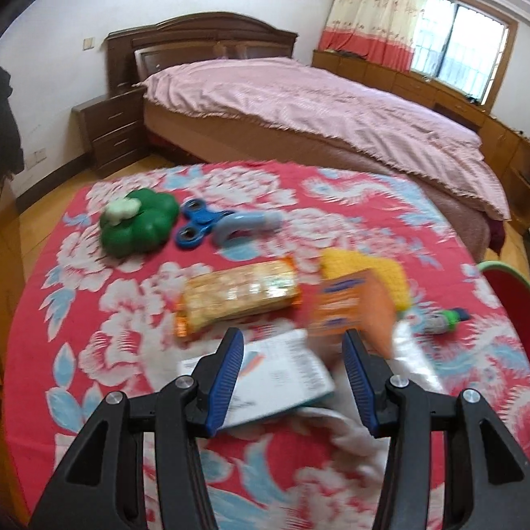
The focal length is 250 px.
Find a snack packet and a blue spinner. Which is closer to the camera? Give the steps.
Snack packet: pixel (238, 296), depth ≈ 17.8 cm
Blue spinner: pixel (199, 228), depth ≈ 23.5 cm
Depths: 17.8 < 23.5
Closer: snack packet
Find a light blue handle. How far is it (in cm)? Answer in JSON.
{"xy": [246, 222], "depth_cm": 23.3}
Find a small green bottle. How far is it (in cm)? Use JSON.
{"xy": [446, 320], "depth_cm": 19.2}
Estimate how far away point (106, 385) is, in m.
0.131
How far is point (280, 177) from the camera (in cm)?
33.1
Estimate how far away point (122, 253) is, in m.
0.199
